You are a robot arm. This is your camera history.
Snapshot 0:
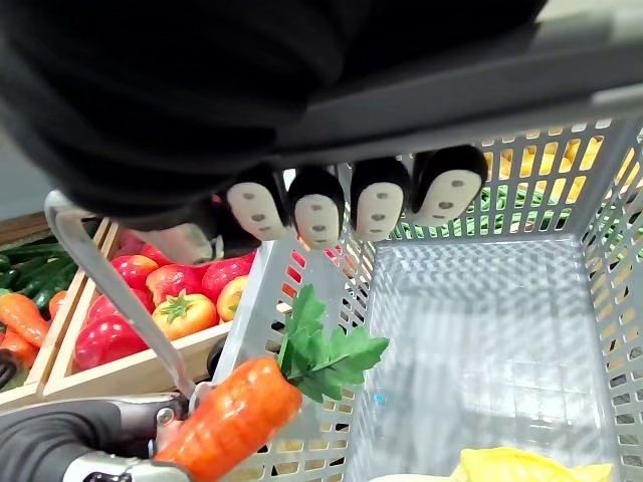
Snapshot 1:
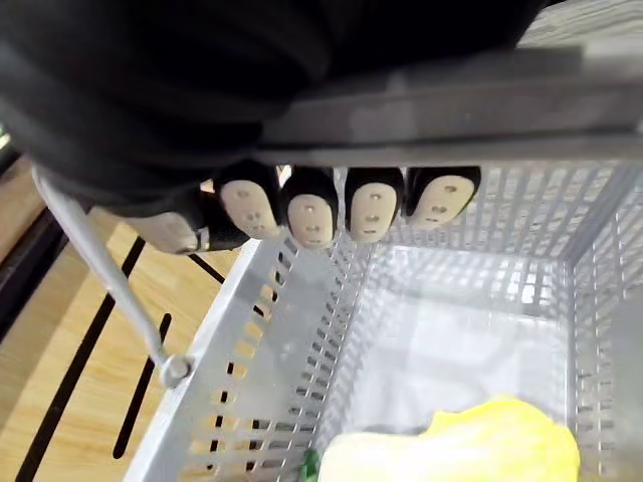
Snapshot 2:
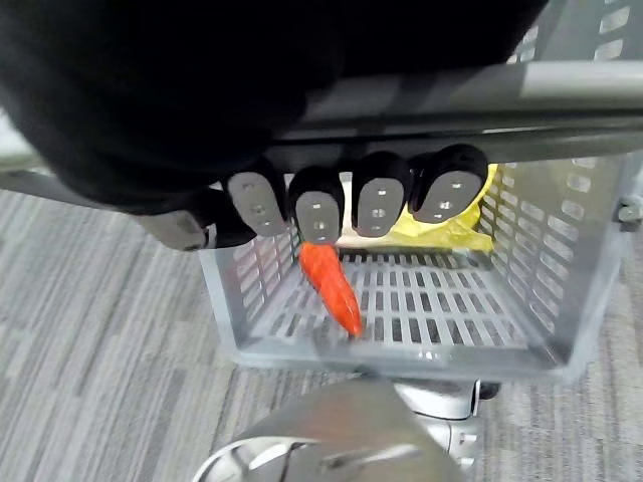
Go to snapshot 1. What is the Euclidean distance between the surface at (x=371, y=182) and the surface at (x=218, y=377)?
15.8 centimeters
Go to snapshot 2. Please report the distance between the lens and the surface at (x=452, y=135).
7.5 centimeters
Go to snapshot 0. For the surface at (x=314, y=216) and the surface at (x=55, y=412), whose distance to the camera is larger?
the surface at (x=55, y=412)
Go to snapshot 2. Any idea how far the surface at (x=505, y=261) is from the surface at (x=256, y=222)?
29.8 centimeters
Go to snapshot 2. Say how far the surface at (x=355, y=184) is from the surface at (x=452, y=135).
2.7 centimeters
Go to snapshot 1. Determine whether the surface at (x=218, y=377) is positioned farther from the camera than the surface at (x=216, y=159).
yes
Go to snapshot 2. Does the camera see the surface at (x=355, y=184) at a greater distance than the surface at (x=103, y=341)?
no
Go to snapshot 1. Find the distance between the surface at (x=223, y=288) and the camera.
19.5 centimeters
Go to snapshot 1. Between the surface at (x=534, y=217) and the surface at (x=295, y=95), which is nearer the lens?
the surface at (x=295, y=95)
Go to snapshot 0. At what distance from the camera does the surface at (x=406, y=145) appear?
6.8 centimeters
